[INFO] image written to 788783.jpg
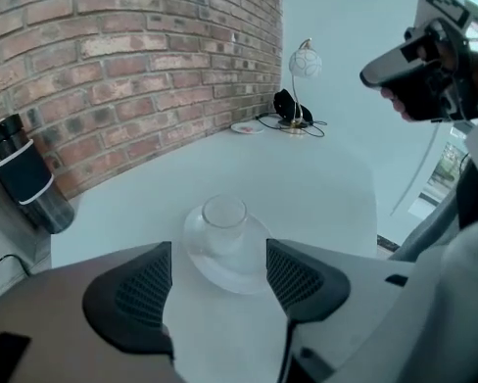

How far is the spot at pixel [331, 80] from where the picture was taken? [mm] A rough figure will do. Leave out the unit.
689
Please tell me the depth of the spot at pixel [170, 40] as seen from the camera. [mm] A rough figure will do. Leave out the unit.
263
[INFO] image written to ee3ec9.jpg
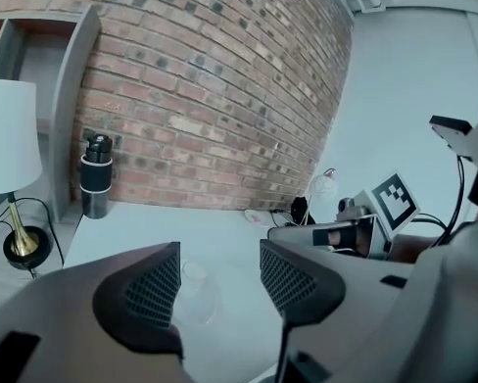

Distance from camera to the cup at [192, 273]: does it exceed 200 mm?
yes
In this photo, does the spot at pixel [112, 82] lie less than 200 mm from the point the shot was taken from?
no
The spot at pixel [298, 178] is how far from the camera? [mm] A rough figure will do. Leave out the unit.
1028
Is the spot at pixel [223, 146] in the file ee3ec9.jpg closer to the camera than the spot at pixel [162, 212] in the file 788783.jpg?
no
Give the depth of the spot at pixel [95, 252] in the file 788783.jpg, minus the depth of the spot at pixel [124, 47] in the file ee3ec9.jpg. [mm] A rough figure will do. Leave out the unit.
-46
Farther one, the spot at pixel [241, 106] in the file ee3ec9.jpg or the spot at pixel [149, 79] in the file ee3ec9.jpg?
spot at pixel [241, 106] in the file ee3ec9.jpg
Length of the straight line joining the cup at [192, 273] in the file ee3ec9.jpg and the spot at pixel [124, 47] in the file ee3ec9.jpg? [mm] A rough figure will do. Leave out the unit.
687
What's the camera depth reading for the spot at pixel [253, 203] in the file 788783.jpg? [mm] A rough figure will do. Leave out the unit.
314
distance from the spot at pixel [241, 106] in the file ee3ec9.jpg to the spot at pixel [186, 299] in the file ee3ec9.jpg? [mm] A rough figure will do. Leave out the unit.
661
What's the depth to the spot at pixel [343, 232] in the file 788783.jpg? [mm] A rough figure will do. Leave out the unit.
265
